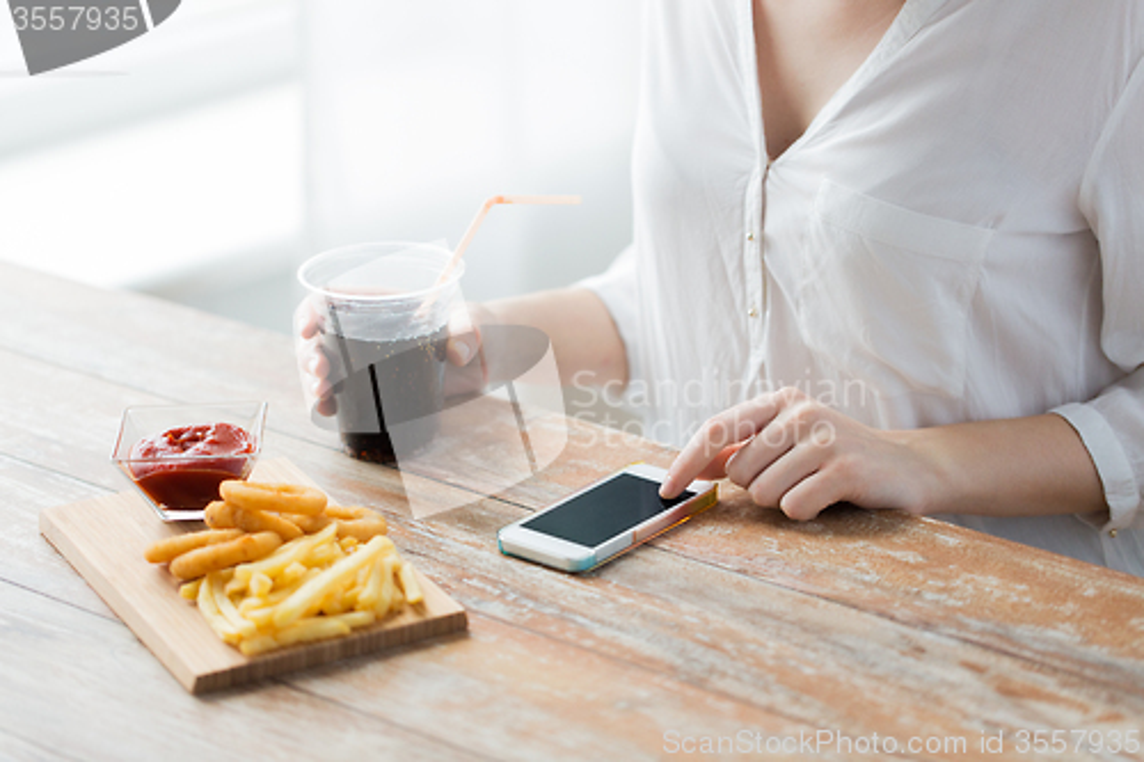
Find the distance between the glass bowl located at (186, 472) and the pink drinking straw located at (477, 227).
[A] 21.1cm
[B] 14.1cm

[A] 21.1cm

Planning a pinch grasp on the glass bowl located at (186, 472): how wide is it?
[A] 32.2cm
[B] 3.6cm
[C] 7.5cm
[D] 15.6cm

[C] 7.5cm

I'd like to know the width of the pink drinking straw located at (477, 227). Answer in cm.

0.6cm.

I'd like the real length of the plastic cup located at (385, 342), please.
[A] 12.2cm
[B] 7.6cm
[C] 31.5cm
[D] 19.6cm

[A] 12.2cm

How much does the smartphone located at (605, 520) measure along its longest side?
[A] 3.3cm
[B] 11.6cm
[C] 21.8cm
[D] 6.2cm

[B] 11.6cm

